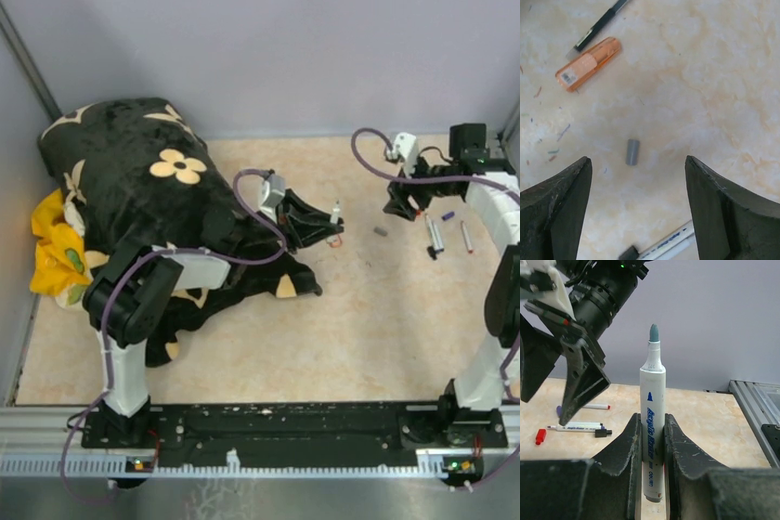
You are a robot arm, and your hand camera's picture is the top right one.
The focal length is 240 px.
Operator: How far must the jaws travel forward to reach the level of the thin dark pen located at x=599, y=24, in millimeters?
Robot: 199 millimeters more.
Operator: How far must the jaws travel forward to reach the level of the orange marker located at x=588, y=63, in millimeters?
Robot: 153 millimeters more.
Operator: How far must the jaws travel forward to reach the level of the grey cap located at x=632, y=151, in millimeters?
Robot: 84 millimeters more.
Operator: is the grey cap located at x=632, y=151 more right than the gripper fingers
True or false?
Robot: False
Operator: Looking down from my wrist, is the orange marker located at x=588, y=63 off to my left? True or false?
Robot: True
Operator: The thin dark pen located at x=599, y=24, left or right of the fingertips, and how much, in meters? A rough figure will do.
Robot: That's 0.05 meters left.
